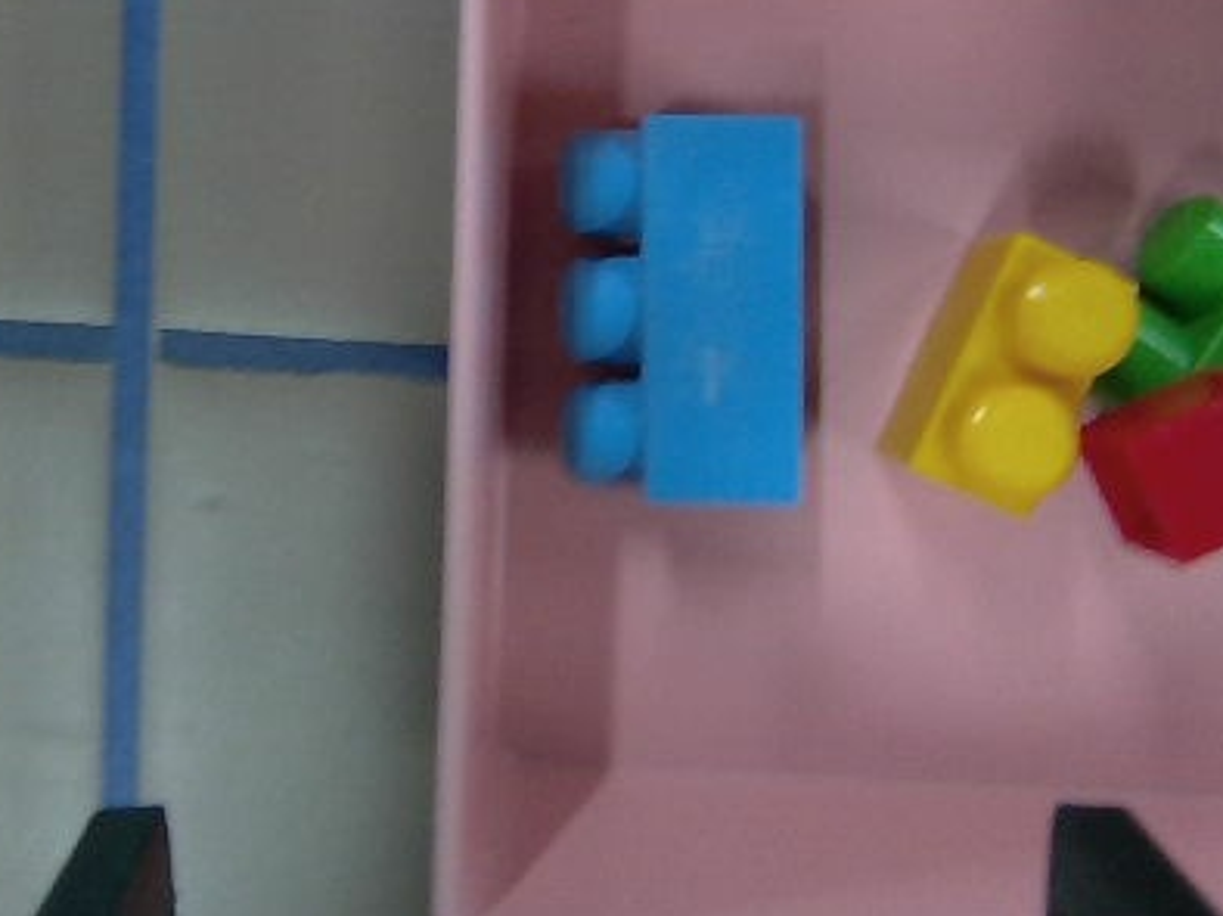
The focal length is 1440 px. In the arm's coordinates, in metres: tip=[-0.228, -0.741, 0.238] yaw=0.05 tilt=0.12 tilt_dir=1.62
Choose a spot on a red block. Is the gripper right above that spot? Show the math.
Red block: at (1199, 464)
Going straight down, the gripper lands at: (564, 538)
Error right in the picture ~ 0.138 m
Error up in the picture ~ 0.023 m
Picture right, in the arm's axes = (cos(yaw), sin(yaw)) = (cos(0.05), sin(0.05)) = (0.999, 0.050)
Picture up, in the arm's axes = (-sin(yaw), cos(yaw)) = (-0.050, 0.999)
Move = error right * picture right + error up * picture up = 0.138 * (0.999, 0.050) + 0.023 * (-0.050, 0.999) = (0.137, 0.030) m
Target = tip + move = (-0.228, -0.741) + (0.137, 0.030) = (-0.091, -0.711) m
Distance to move = sqrt(0.137**2 + 0.030**2) = 0.140 m
Lined up (within 0.02 m)? 0.140 >= 0.02, so no
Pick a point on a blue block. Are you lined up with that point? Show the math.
Blue block: at (703, 308)
Going straight down, the gripper lands at: (564, 538)
Error right in the picture ~ 0.034 m
Error up in the picture ~ 0.060 m
Picture right, in the arm's axes = (cos(yaw), sin(yaw)) = (cos(0.05), sin(0.05)) = (0.999, 0.050)
Picture up, in the arm's axes = (-sin(yaw), cos(yaw)) = (-0.050, 0.999)
Move = error right * picture right + error up * picture up = 0.034 * (0.999, 0.050) + 0.060 * (-0.050, 0.999) = (0.031, 0.062) m
Target = tip + move = (-0.228, -0.741) + (0.031, 0.062) = (-0.197, -0.679) m
Distance to move = sqrt(0.031**2 + 0.062**2) = 0.069 m
Lined up (within 0.02 m)? 0.069 >= 0.02, so no
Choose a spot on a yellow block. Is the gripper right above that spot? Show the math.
Yellow block: at (1035, 321)
Going straight down, the gripper lands at: (564, 538)
Error right in the picture ~ 0.108 m
Error up in the picture ~ 0.055 m
Picture right, in the arm's axes = (cos(yaw), sin(yaw)) = (cos(0.05), sin(0.05)) = (0.999, 0.050)
Picture up, in the arm's axes = (-sin(yaw), cos(yaw)) = (-0.050, 0.999)
Move = error right * picture right + error up * picture up = 0.108 * (0.999, 0.050) + 0.055 * (-0.050, 0.999) = (0.105, 0.060) m
Target = tip + move = (-0.228, -0.741) + (0.105, 0.060) = (-0.123, -0.681) m
Distance to move = sqrt(0.105**2 + 0.060**2) = 0.121 m
Lined up (within 0.02 m)? 0.121 >= 0.02, so no
